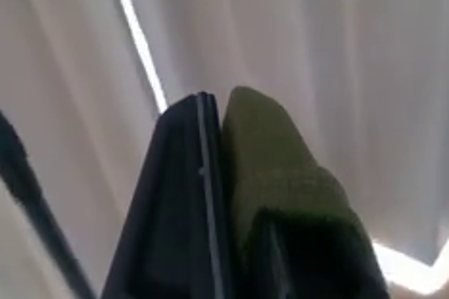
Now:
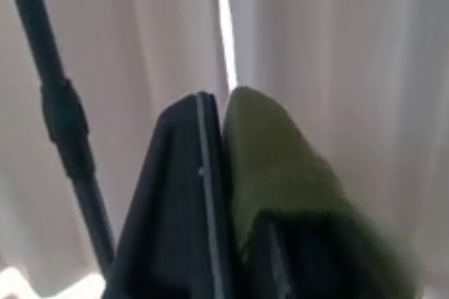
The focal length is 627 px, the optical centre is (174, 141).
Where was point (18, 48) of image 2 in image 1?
out of view
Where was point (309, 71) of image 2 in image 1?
[224, 63]
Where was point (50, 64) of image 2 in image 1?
out of view
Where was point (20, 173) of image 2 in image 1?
out of view
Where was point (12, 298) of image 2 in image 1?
out of view
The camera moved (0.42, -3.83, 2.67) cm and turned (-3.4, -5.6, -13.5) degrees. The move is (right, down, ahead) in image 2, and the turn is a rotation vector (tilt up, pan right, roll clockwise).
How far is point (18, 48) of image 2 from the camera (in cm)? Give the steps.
Same point in image 1: out of view, so can't triangulate
Estimated depth ≈ 85.7 cm
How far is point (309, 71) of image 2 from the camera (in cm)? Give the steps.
Same point in image 1: (224, 63)
Lens distortion: small
With the camera's turn undone = (224, 63) rotated by (3.4, 5.6, 13.5) degrees = (308, 45)
Disparity in y = 45 - 71 = -26 px
Pixels from centre = 45 - 141 = -96 px
Depth = (focal length × move down - pixels from centre × move ahead) / disparity = (627 × (-3.83) - (-96) × 2.67) / (-26) = (-2401.41 - (-256.32)) / (-26) = -2145.09 / (-26) = 82.5 cm
